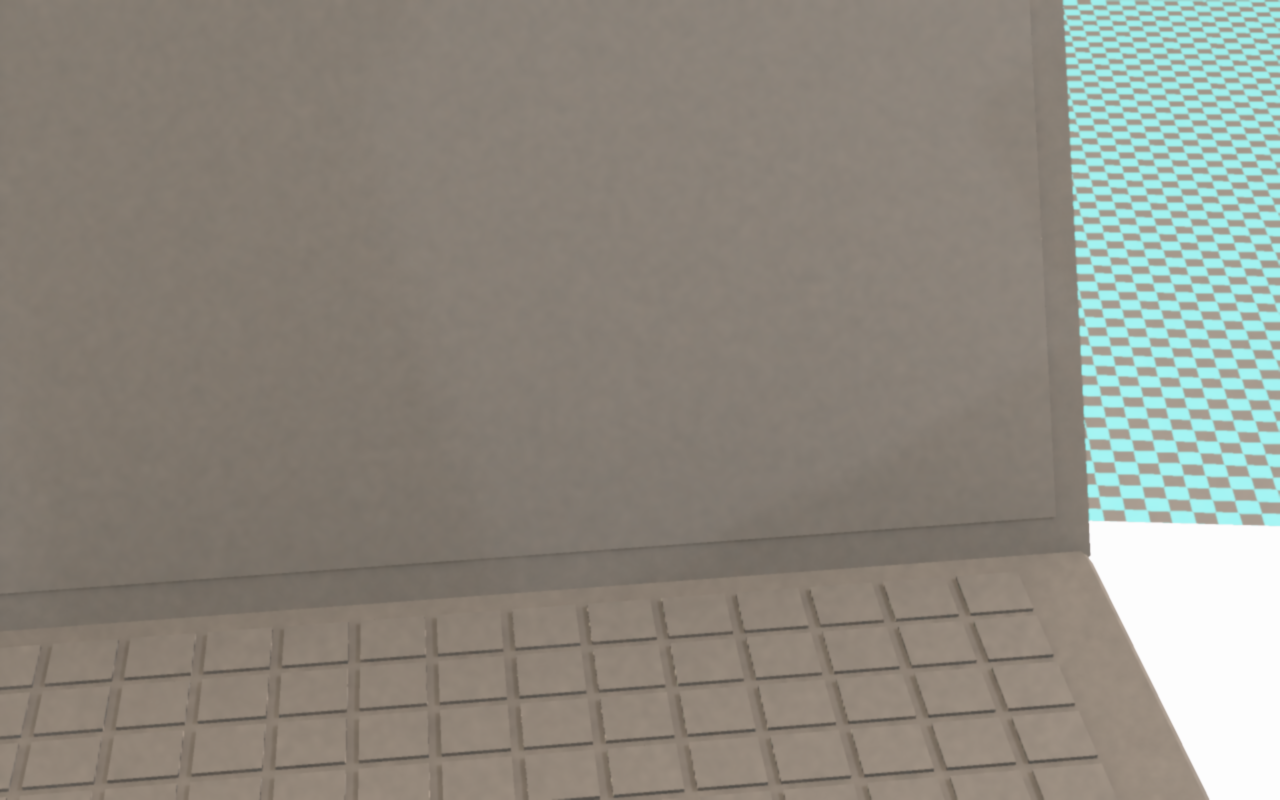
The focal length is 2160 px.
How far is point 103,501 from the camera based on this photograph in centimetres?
54.2

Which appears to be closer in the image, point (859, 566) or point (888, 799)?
point (888, 799)

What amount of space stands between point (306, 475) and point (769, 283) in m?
0.128

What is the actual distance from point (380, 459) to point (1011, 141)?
181 mm

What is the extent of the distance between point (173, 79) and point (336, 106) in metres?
0.041

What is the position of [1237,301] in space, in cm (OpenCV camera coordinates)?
(65.9, -10.9, 238.2)

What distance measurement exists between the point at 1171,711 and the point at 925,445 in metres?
0.091

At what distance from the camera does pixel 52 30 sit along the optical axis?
0.535m

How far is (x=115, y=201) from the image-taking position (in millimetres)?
538

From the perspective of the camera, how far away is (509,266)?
547 mm

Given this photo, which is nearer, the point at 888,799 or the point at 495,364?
the point at 888,799

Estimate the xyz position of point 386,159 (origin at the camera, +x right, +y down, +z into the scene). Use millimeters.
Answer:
(-64, -61, 543)

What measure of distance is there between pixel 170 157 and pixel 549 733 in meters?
0.172

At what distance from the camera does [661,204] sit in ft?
1.803

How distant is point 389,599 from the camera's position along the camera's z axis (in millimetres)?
550

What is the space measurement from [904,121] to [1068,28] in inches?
104.19

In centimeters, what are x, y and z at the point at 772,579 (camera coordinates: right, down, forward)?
(3.4, 4.6, 55.6)

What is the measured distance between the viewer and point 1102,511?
202.9 cm

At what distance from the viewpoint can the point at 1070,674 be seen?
0.520 metres

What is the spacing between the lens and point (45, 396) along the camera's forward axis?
0.540 meters
